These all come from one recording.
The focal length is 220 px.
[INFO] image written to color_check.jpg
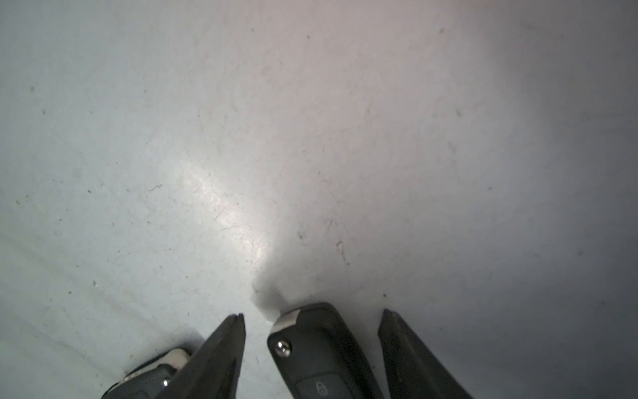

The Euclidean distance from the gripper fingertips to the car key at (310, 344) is 0.7 cm.
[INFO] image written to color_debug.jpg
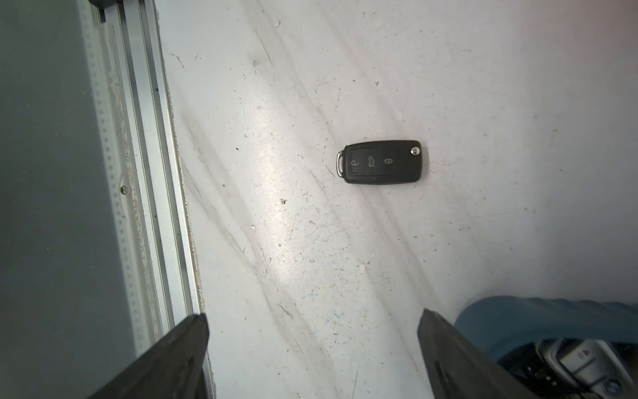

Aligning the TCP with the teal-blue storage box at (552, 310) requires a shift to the right.
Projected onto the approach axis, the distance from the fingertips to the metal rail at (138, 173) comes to 18.7 cm.
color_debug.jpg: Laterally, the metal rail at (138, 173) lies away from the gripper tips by 20.7 cm to the left.
